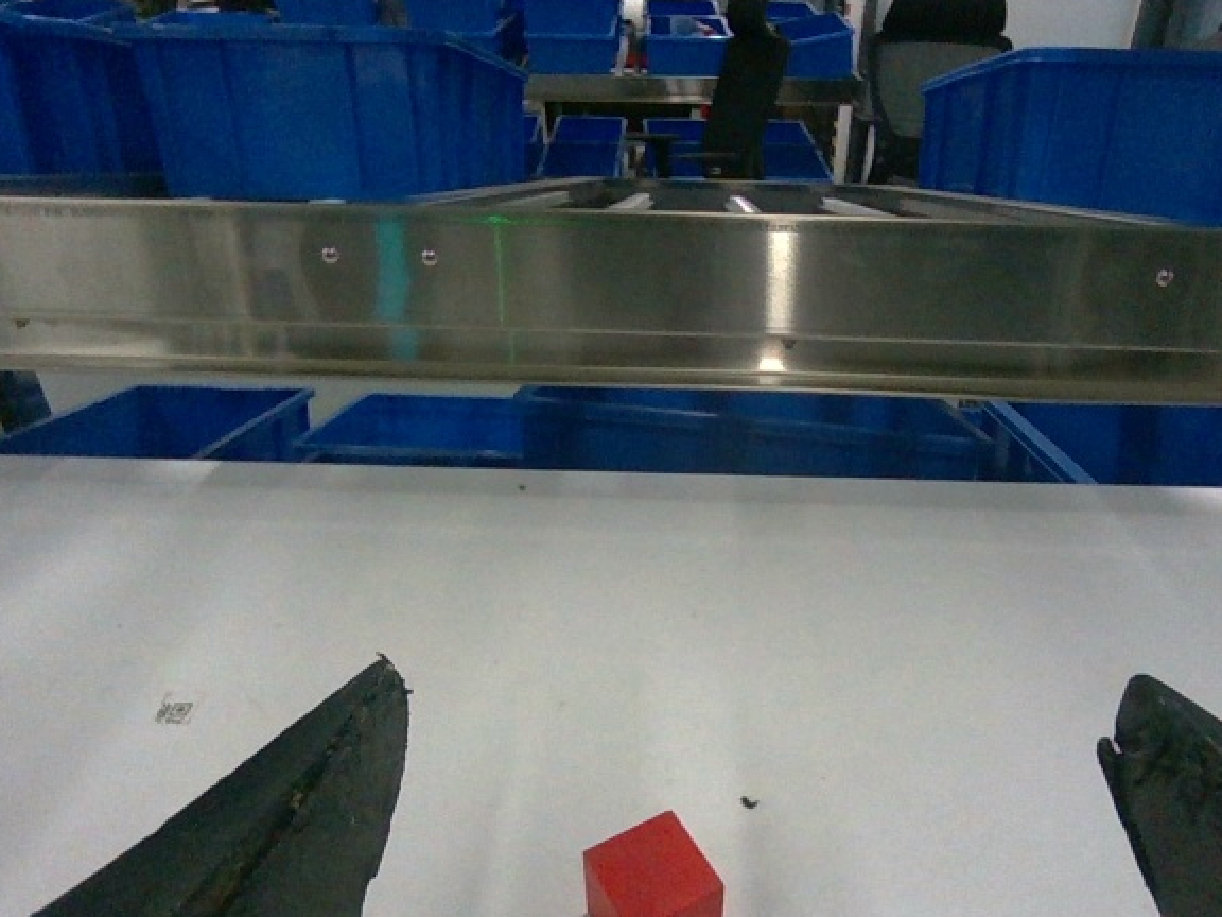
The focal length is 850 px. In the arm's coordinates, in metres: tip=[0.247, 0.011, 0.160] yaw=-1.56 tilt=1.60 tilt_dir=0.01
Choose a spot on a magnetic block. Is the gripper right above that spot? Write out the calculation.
Magnetic block: at (652, 898)
Where the gripper would land: below the picture
Offset right in the picture ≈ -0.018 m
Offset up in the picture ≈ 0.098 m
Picture right, in the arm's axes = (cos(yaw), sin(yaw)) = (cos(-1.56), sin(-1.56)) = (0.011, -1.000)
Picture up, in the arm's axes = (-sin(yaw), cos(yaw)) = (1.000, 0.011)
Move = offset right * picture right + offset up * picture up = -0.018 * (0.011, -1.000) + 0.098 * (1.000, 0.011) = (0.098, 0.019) m
New position = tip + move = (0.247, 0.011) + (0.098, 0.019) = (0.345, 0.030) m
Distance to move = sqrt(0.098^2 + 0.019^2) = 0.100 m
Lined up (within 0.02 m)? 0.100 >= 0.02, so no
